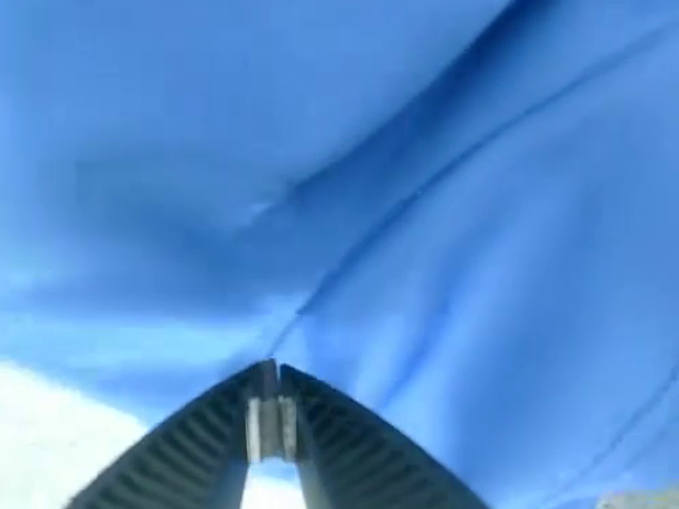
### Is the surface at <467, 115> in excess of 2 inches from the lens? Yes or no?
Yes.

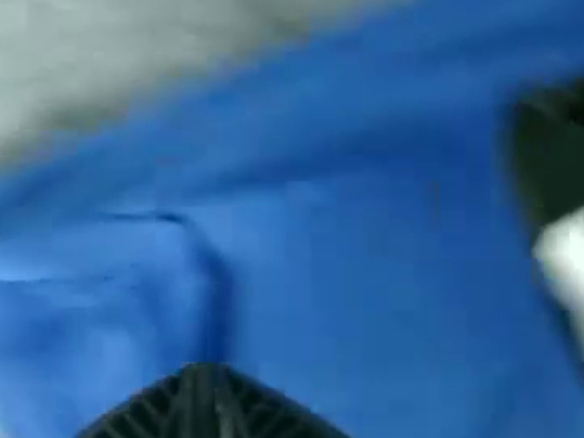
### Is the surface at <185, 44> in excess of 4.9 inches from the lens? Yes or no?
Yes.

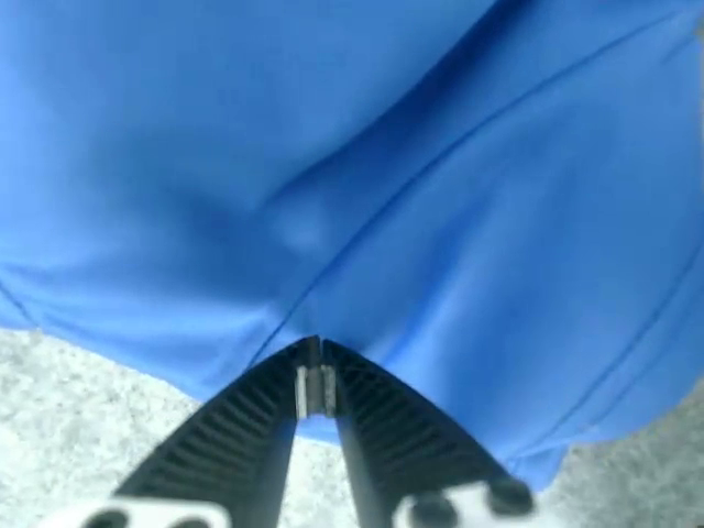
### Is the surface at <565, 223> in excess of 10 inches from the lens? Yes or no?
No.

